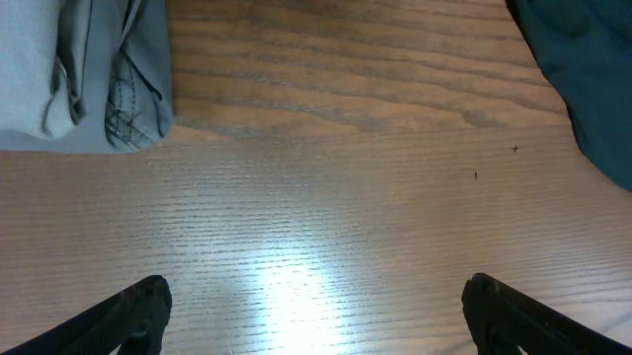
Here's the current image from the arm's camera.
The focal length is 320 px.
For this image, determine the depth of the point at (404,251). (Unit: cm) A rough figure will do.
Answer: Approximately 25 centimeters
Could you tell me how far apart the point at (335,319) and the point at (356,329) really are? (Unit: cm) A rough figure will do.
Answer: Approximately 2 centimeters
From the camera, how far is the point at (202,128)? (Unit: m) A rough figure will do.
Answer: Approximately 0.20 meters
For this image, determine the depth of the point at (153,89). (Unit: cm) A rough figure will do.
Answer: Approximately 17 centimeters
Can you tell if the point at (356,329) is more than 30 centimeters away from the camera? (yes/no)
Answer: No
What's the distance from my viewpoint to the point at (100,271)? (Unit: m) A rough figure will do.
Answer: Approximately 0.20 meters
